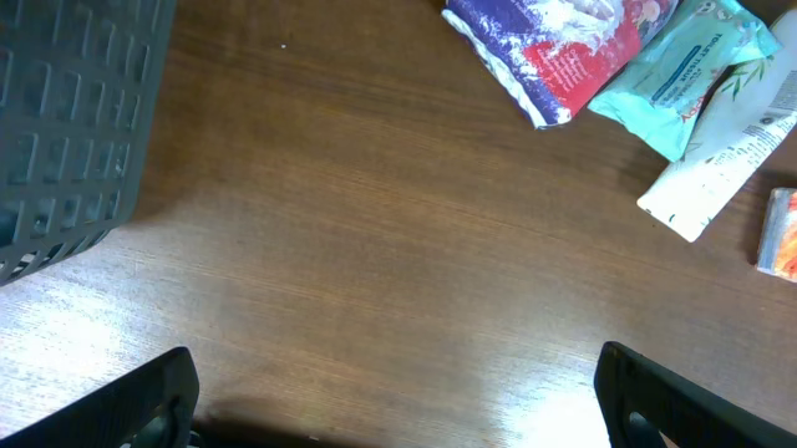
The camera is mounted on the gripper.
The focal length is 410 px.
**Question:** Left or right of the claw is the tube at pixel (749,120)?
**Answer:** Horizontally, the tube at pixel (749,120) is offset from the gripper to the right.

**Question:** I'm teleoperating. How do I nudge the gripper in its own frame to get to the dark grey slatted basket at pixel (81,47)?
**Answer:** The TCP reaches the dark grey slatted basket at pixel (81,47) after a tool-frame translation of 18.2 cm to the left, 6.2 cm up and 17.9 cm forward.

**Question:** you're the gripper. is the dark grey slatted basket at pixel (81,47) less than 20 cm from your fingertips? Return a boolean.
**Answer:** False

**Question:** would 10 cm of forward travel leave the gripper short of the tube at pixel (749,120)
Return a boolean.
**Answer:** True

